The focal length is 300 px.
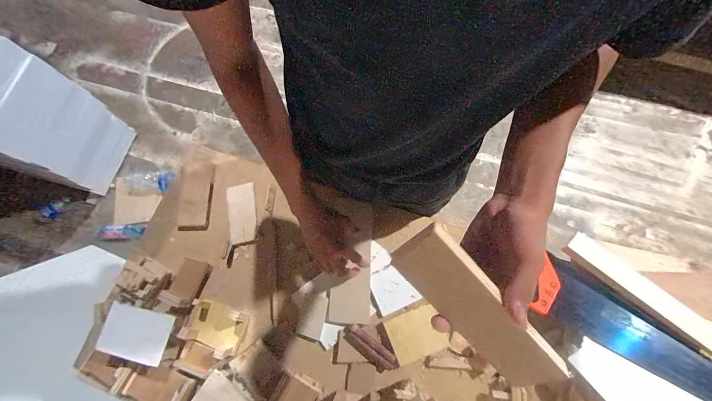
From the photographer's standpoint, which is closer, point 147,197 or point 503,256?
point 503,256

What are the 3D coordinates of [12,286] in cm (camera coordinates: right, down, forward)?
(-126.4, 31.7, 113.0)

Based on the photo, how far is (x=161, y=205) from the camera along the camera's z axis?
0.697 meters

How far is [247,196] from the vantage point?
0.696m

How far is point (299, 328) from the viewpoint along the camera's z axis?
0.600 m

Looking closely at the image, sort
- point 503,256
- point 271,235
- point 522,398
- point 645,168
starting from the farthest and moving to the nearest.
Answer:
point 645,168 → point 271,235 → point 522,398 → point 503,256

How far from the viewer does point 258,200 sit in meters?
0.689

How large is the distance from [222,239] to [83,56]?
1.877 m

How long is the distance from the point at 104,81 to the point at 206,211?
1.656 m

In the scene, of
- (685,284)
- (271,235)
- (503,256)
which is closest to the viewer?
(503,256)

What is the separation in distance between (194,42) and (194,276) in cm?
170.4

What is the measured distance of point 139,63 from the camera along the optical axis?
5.616 ft

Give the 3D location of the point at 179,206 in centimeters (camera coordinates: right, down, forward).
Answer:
(-39.6, 1.3, 68.6)

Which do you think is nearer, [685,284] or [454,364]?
[454,364]

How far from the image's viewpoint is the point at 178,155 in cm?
164.0

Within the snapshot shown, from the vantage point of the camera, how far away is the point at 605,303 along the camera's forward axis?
1.767 feet

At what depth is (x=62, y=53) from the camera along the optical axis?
174.7cm

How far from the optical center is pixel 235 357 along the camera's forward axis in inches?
23.08

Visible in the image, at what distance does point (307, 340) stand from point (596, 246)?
0.574 m

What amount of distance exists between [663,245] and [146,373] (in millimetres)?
1914

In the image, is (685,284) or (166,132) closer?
(685,284)

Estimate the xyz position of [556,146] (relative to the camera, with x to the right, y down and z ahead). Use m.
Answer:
(0.214, -0.057, 0.323)

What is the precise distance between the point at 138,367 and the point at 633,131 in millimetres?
2255
